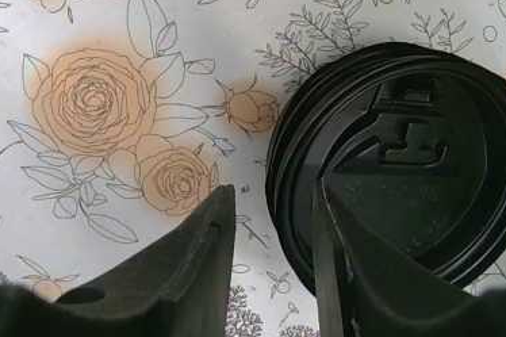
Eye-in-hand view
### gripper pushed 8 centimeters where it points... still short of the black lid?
Nope

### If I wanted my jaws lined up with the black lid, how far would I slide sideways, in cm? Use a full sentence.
In the left-right direction, the black lid is displaced from the claw by 4.9 centimeters to the right.

